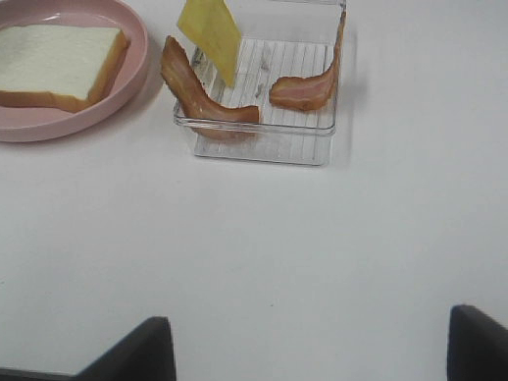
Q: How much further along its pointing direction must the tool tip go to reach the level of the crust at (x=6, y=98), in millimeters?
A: 363 mm from the fingertips.
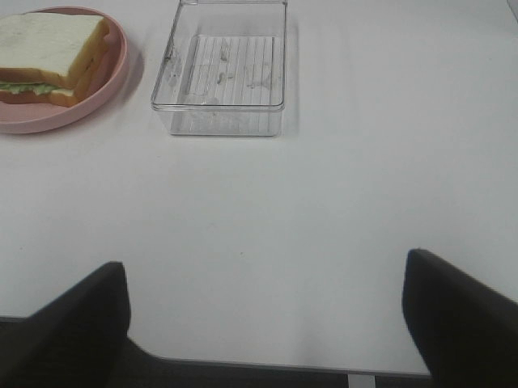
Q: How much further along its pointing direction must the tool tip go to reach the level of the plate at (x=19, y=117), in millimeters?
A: 350 mm from the fingertips.
